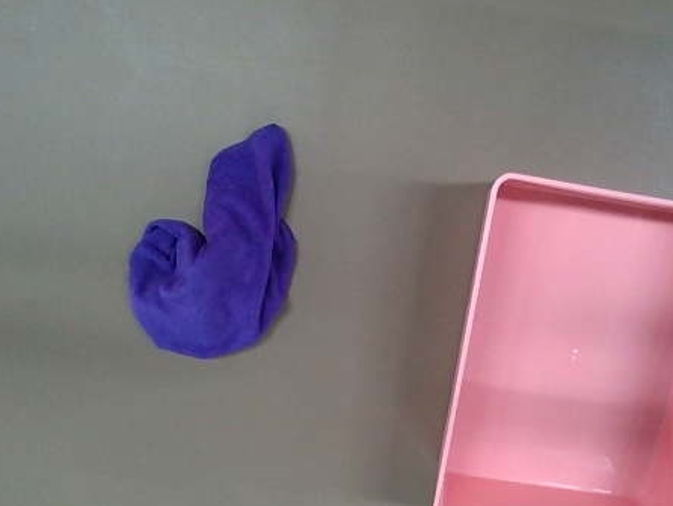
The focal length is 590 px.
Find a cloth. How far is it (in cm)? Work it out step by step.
Position in the image: (219, 256)
Opposite edges: (149, 336), (287, 198)
Size in the image = sqrt((287 - 149)**2 + (336 - 198)**2) = 195 px
Actual size ~ 18.9 cm
Depth = focal length * actual size / size in the image = 590 * 18.9 / 195 = 57.2 cm
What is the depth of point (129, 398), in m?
0.601
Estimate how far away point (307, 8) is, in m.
0.501
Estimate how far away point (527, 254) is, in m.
0.555
